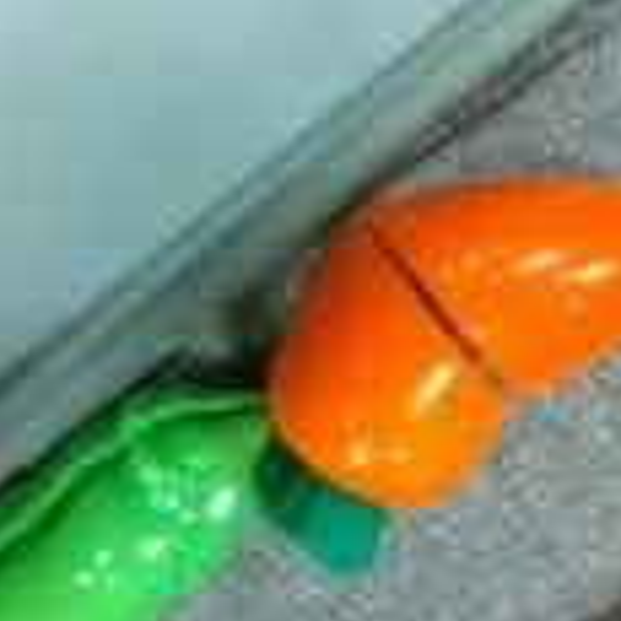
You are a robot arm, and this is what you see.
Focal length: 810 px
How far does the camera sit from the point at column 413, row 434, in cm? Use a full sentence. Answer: The estimated depth of the point at column 413, row 434 from the camera is 11.1 cm.
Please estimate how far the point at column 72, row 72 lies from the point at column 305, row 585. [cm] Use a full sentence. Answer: The 3D distance between the point at column 72, row 72 and the point at column 305, row 585 comes to 14.4 cm.
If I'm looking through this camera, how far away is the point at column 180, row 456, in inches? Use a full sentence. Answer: The camera sees the point at column 180, row 456 at a depth of 5.0 in.
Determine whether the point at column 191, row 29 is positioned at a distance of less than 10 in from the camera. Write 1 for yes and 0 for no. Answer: 1
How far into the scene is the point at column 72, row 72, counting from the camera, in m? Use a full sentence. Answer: The depth of the point at column 72, row 72 is 0.217 m.
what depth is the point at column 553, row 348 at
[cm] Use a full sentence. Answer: Relative to the camera, the point at column 553, row 348 sits at a depth of 11.2 cm.
